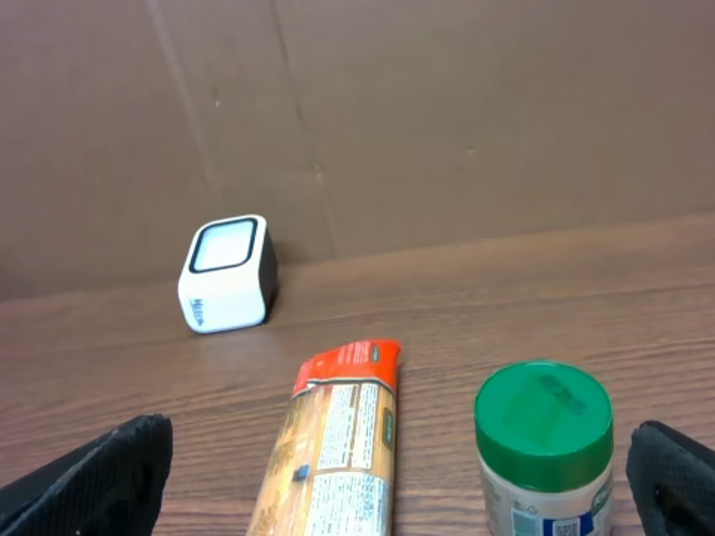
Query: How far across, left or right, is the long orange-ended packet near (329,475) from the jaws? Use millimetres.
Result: left 41 mm
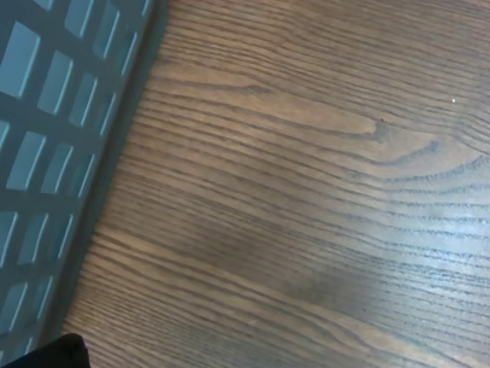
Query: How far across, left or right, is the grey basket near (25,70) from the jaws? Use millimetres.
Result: left 102 mm
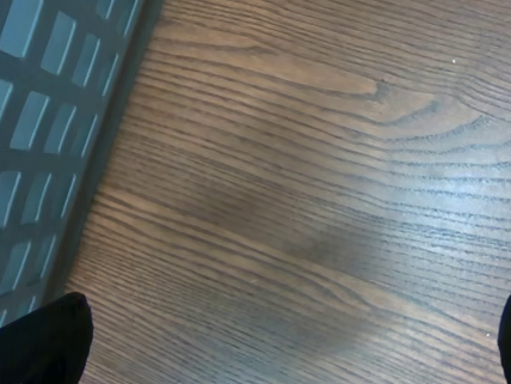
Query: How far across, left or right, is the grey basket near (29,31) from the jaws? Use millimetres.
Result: left 102 mm
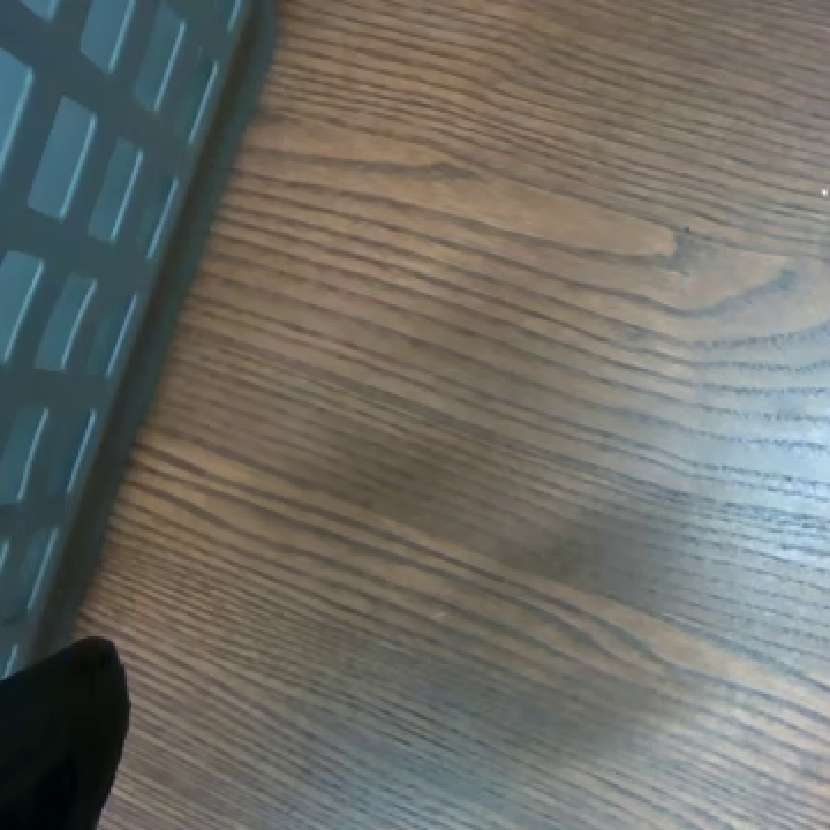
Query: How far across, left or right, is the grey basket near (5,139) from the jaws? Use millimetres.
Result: left 102 mm
